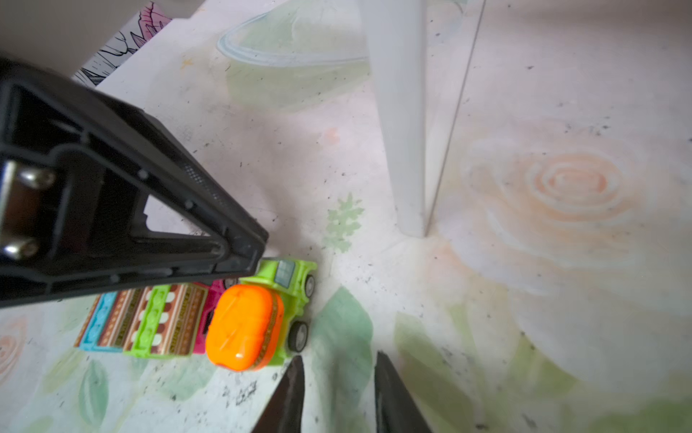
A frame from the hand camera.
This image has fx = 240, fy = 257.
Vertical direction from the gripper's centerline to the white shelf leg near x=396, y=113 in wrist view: up
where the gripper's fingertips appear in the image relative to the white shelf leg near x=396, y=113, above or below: below
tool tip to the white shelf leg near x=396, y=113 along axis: 6 mm
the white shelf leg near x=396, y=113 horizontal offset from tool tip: right by 16 mm
